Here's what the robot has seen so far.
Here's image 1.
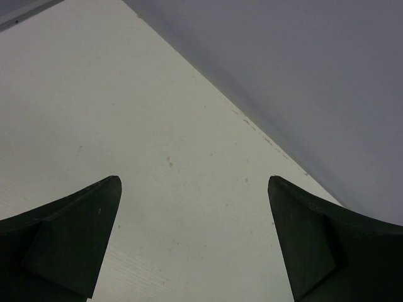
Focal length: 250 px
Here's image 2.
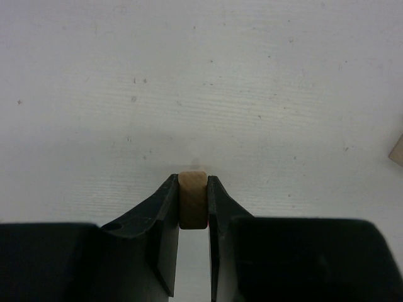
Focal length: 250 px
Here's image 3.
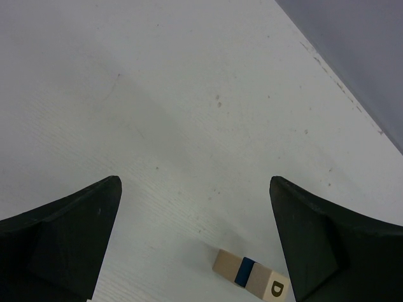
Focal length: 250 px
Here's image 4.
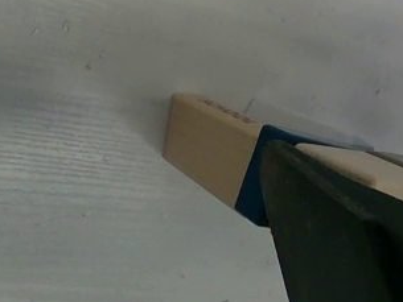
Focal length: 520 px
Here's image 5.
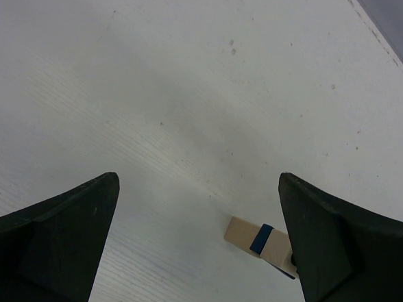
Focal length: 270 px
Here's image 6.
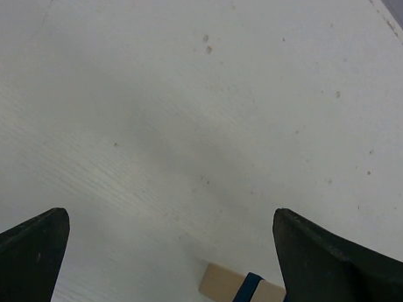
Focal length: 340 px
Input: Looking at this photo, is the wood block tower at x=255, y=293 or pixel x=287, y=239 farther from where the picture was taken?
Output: wood block tower at x=255, y=293
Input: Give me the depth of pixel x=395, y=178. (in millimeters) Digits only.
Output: 475
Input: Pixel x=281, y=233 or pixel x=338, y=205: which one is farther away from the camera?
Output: pixel x=338, y=205
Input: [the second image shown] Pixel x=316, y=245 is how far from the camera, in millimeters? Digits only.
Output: 32
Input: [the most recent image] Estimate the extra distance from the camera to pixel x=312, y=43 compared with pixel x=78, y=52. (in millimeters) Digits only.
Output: 128
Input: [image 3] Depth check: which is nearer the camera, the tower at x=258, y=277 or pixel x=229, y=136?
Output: tower at x=258, y=277
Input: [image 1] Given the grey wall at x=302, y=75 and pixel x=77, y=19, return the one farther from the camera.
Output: grey wall at x=302, y=75
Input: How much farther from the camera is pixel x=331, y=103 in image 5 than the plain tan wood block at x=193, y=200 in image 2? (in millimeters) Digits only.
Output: 279
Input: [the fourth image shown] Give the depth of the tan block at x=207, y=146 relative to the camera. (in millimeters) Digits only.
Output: 204
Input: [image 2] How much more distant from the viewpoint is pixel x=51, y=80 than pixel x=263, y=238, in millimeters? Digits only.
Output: 151
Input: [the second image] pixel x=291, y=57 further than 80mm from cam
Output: yes
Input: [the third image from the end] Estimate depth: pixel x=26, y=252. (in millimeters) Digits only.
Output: 215
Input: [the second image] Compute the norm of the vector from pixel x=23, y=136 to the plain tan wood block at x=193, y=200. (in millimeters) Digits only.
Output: 149
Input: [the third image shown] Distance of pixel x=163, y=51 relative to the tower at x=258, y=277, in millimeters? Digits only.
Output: 314
